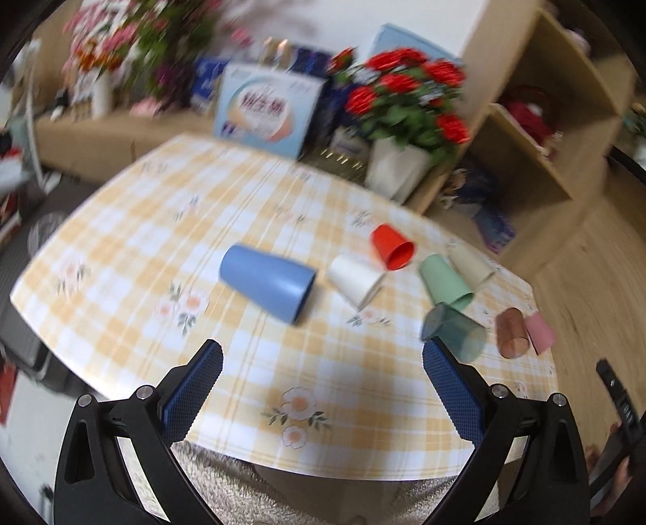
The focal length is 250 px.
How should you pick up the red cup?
Close your jaws gently around its sides so that you don't squash it or let it roll away.
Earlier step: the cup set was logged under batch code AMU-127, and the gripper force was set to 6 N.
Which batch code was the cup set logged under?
The cup set was logged under batch code AMU-127.
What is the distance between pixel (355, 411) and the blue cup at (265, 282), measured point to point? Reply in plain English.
roughly 0.181 m
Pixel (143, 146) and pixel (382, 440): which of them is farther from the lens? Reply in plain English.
Pixel (143, 146), it's more distant.
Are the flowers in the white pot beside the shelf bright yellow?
No, the flowers in that white pot are red.
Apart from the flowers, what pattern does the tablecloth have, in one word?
Checkered
